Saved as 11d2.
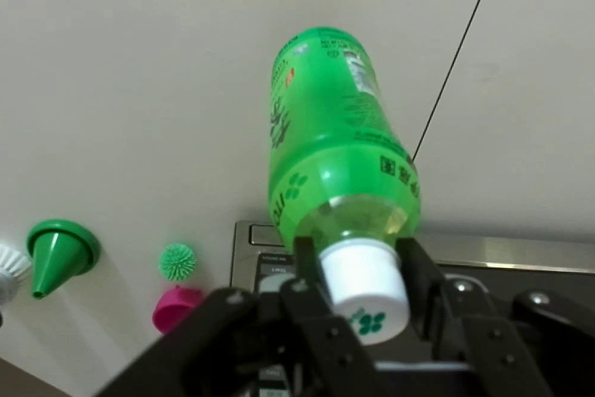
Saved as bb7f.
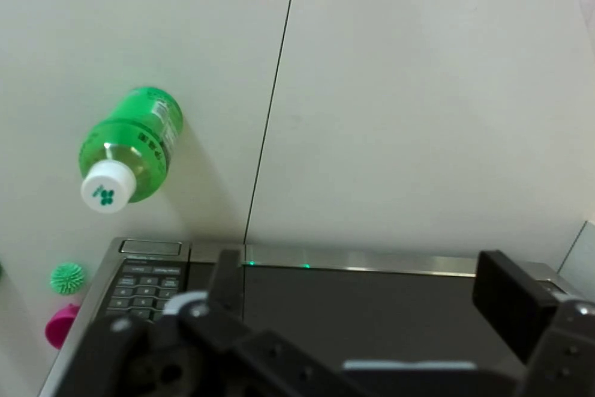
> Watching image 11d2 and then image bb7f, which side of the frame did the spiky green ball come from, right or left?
Right
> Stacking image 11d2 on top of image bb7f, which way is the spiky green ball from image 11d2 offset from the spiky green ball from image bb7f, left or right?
Right
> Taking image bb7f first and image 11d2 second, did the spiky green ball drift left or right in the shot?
Right
